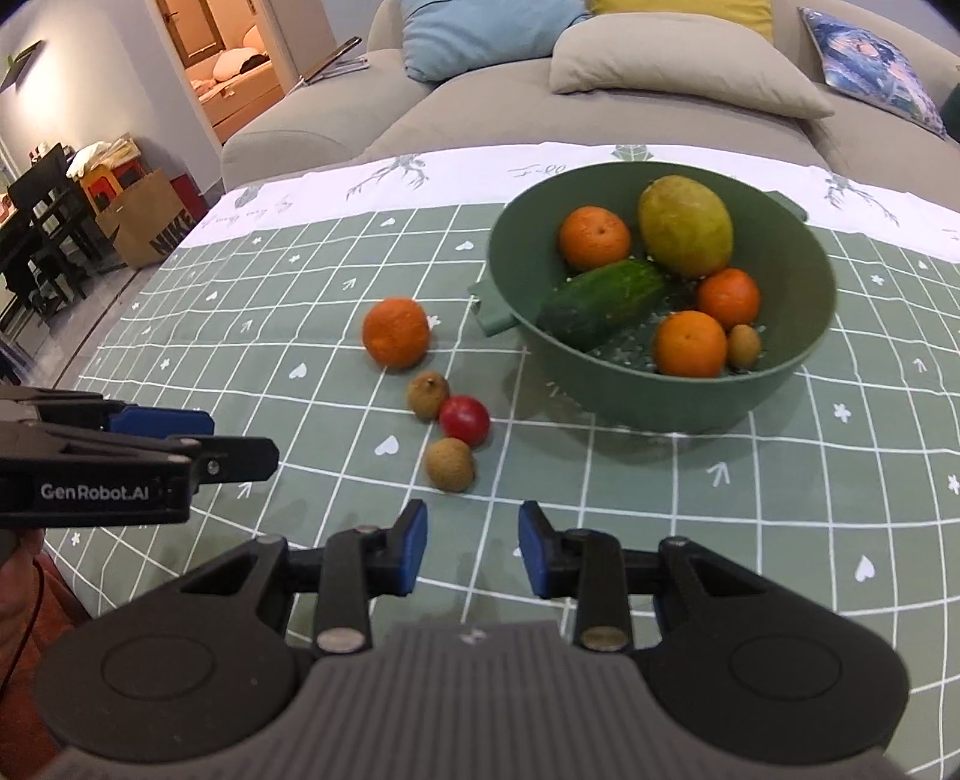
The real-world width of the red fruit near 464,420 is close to 2.9 cm.
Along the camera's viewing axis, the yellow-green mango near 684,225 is 23.0 cm out.
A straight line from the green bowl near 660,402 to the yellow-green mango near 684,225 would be 12.5 cm long.
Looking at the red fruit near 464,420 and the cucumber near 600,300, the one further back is the red fruit.
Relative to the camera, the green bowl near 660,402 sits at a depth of 17.9 cm.
